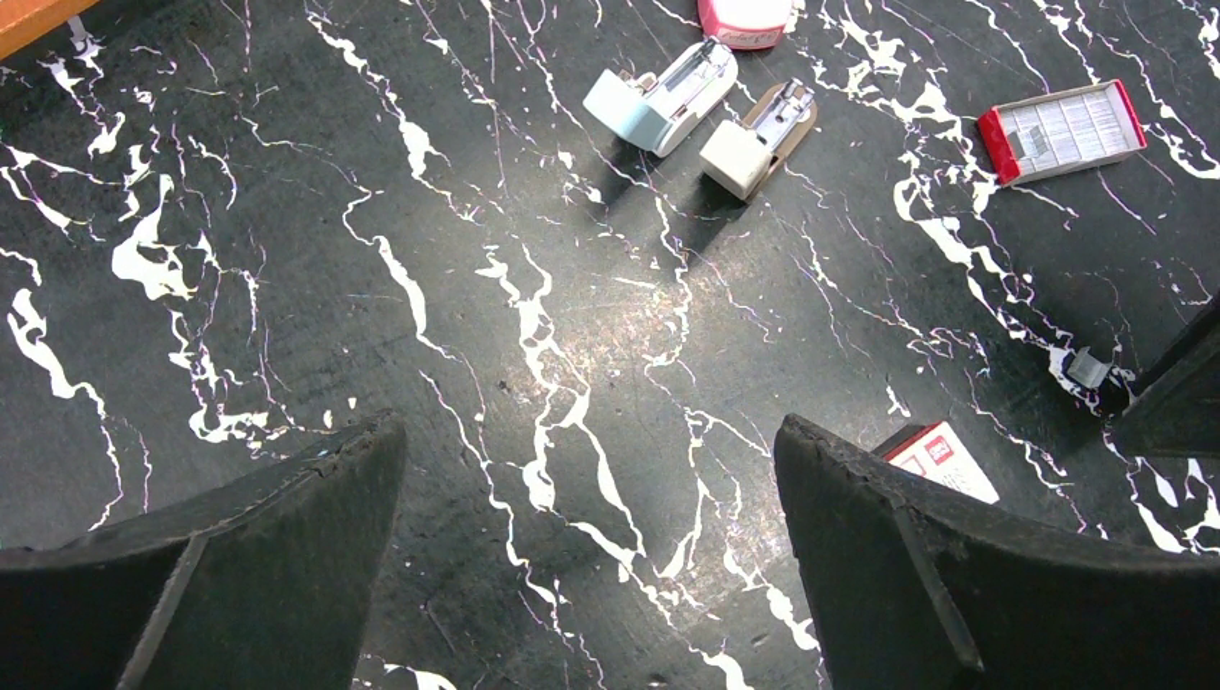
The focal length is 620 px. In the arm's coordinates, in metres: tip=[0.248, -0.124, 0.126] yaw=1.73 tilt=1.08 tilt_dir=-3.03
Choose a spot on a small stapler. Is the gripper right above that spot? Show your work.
Small stapler: pixel (649, 107)
Spot straight below the gripper: (571, 448)
Offset right in the picture ≈ 0.025 m
Offset up in the picture ≈ 0.118 m
Picture right, in the arm's axes = (cos(yaw), sin(yaw)) = (cos(1.73), sin(1.73)) = (-0.159, 0.987)
Picture up, in the arm's axes = (-sin(yaw), cos(yaw)) = (-0.987, -0.159)
Move = offset right × picture right + offset up × picture up = 0.025 × (-0.159, 0.987) + 0.118 × (-0.987, -0.159) = (-0.120, 0.006) m
Goal = tip + move = (0.248, -0.124) + (-0.120, 0.006) = (0.128, -0.118) m
Distance to move = √((-0.120)² + 0.006²) = 0.120 m
Lined up (within 0.02 m)? 0.120 ≥ 0.02, so no
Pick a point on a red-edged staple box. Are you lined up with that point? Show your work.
Red-edged staple box: pixel (1061, 132)
Spot straight below the gripper: (571, 448)
Offset right in the picture ≈ 0.235 m
Offset up in the picture ≈ 0.151 m
Picture right, in the arm's axes = (cos(yaw), sin(yaw)) = (cos(1.73), sin(1.73)) = (-0.159, 0.987)
Picture up, in the arm's axes = (-sin(yaw), cos(yaw)) = (-0.987, -0.159)
Move = offset right × picture right + offset up × picture up = 0.235 × (-0.159, 0.987) + 0.151 × (-0.987, -0.159) = (-0.186, 0.208) m
Goal = tip + move = (0.248, -0.124) + (-0.186, 0.208) = (0.062, 0.084) m
Distance to move = √((-0.186)² + 0.208²) = 0.279 m
Lined up (within 0.02 m)? 0.279 ≥ 0.02, so no
